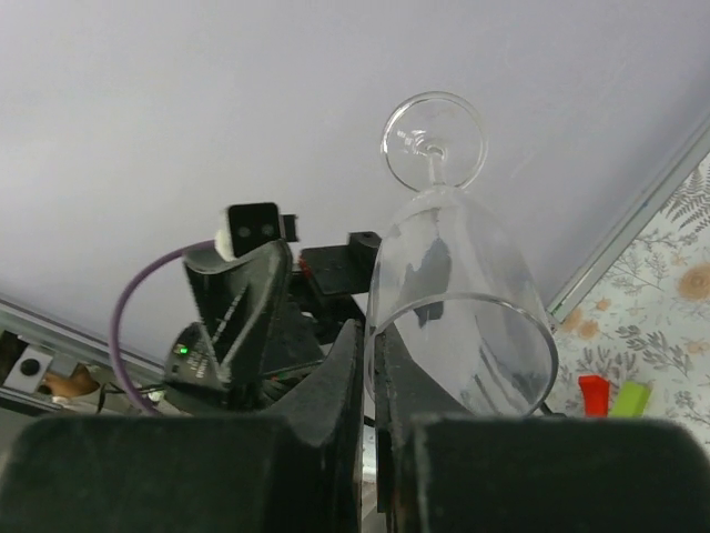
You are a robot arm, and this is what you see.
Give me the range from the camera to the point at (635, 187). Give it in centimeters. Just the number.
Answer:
70
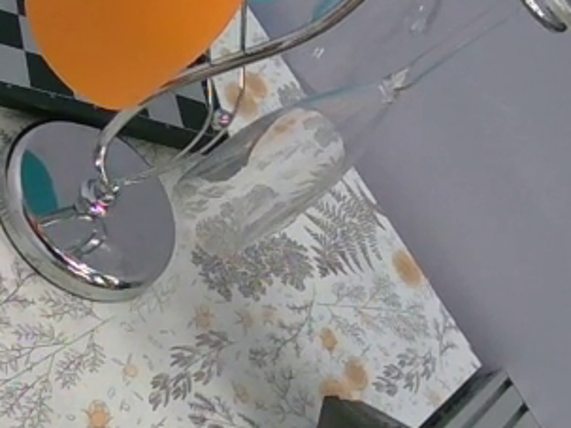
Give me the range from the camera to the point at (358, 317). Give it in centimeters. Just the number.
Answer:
76
